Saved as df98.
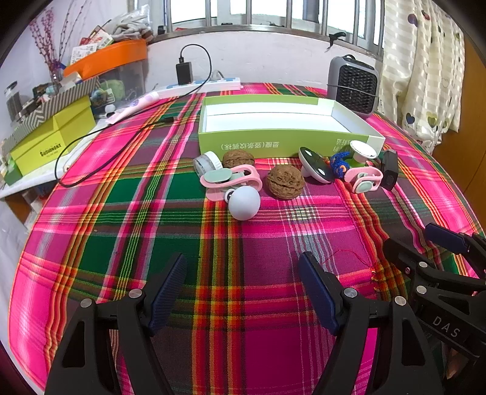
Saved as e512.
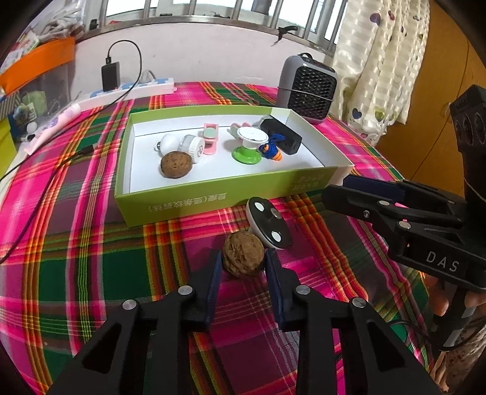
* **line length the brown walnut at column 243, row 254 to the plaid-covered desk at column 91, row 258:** 0.115 m.
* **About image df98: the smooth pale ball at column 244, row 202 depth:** 0.130 m.
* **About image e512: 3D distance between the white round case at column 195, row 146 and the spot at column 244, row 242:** 0.107 m.
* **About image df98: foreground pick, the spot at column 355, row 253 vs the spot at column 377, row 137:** The spot at column 355, row 253.
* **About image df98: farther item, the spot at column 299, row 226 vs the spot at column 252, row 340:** The spot at column 299, row 226.
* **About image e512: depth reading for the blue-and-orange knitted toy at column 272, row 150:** 0.205 m.
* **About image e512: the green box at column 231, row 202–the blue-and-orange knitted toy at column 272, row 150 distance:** 0.091 m.
